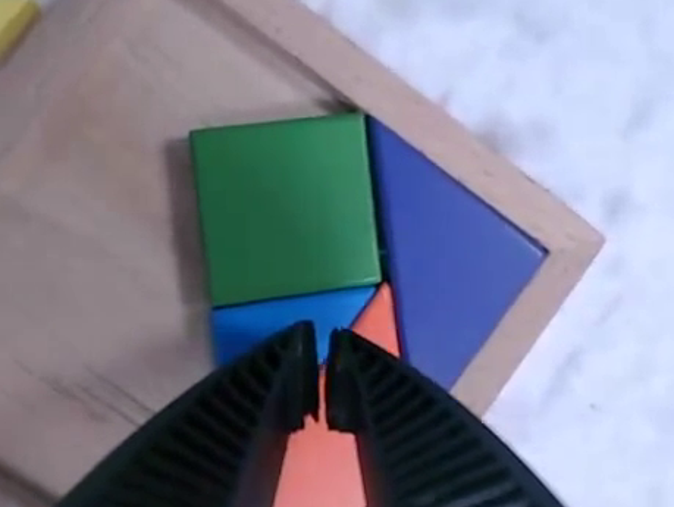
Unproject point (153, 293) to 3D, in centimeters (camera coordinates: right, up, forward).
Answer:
(-3.8, -0.8, 13.9)

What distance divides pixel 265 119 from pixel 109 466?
0.08 metres

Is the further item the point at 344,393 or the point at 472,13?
the point at 472,13

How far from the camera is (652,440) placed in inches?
5.95

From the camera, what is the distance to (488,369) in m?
0.14

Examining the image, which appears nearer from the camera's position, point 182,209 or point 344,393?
point 344,393

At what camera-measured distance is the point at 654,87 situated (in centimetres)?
15.0

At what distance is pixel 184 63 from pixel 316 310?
0.189ft

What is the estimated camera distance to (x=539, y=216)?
0.456 feet

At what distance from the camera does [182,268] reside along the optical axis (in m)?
0.14

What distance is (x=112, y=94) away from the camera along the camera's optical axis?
137 millimetres

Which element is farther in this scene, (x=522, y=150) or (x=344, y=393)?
(x=522, y=150)

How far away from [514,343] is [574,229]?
2.7 centimetres

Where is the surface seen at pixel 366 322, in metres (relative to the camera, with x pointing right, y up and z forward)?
(0.006, -0.014, 0.135)

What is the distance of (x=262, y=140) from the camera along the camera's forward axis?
0.435 ft

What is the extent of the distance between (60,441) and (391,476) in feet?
0.26

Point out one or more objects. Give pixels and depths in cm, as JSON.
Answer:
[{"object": "green square", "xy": [290, 207], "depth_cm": 13.3}]

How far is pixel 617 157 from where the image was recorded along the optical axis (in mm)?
149
